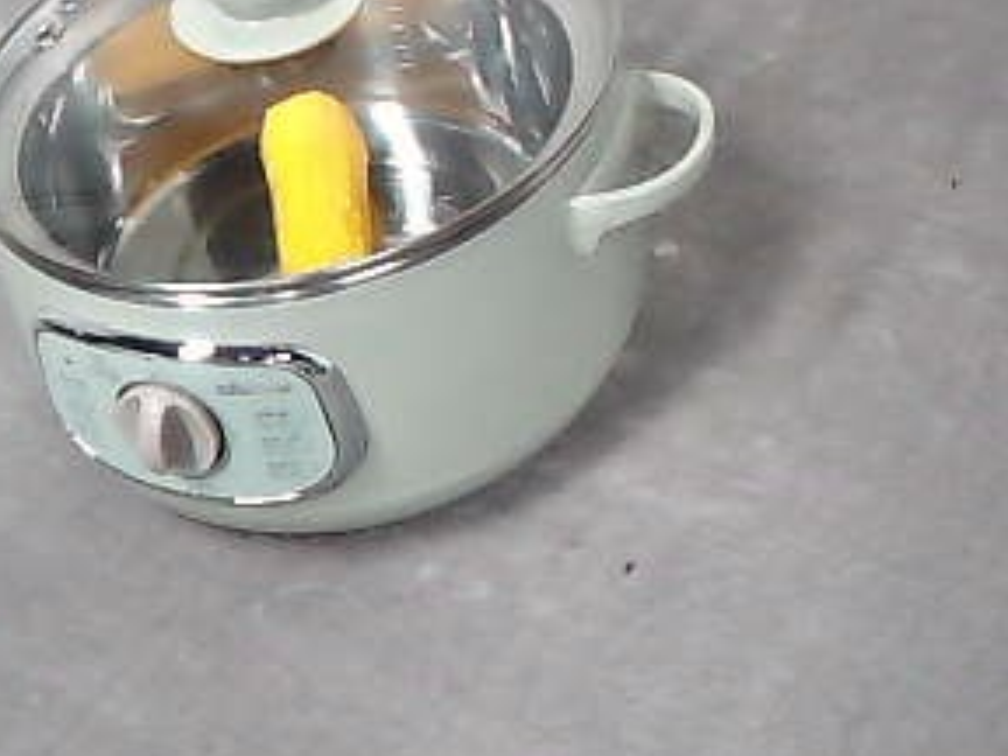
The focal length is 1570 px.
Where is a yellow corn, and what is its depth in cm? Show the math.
Position in the image: (320, 176)
Edge pixels: (269, 188), (369, 172)
Size in the image = sqrt((369 - 269)^2 + (188 - 172)^2) = 101 px
True size ≈ 3.9 cm
Distance from the camera = focal length * true size / size in the image = 1570 * 3.9 / 101 = 60.6 cm
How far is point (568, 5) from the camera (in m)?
0.56
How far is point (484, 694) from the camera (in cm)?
54.4
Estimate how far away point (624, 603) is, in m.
0.56
